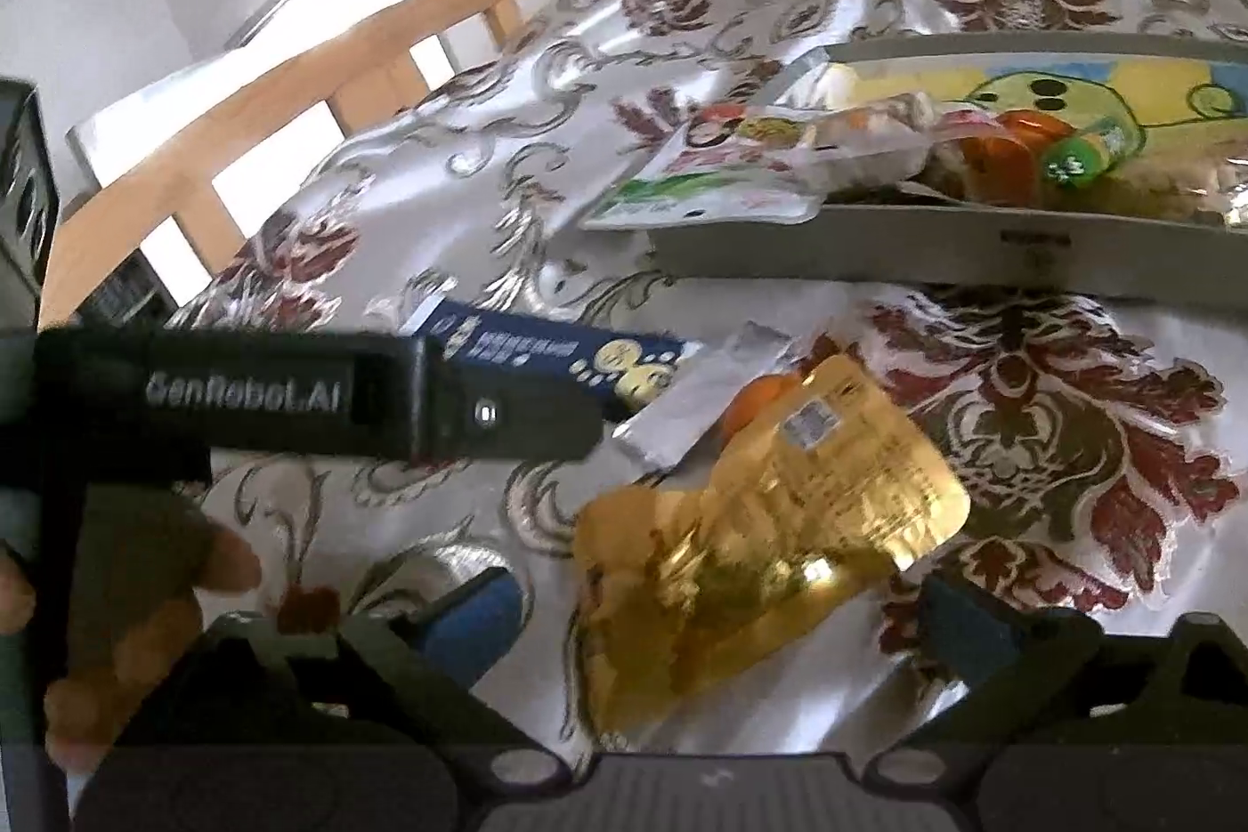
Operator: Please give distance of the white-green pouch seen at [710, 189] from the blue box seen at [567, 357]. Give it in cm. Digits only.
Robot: 8.9
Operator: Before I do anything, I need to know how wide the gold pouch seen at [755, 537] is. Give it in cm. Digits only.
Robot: 4.6
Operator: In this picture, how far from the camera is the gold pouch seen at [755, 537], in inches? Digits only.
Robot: 6.2
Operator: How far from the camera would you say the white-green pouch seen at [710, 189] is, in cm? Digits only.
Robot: 25.6
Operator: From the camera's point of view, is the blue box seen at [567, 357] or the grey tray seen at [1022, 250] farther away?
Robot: blue box
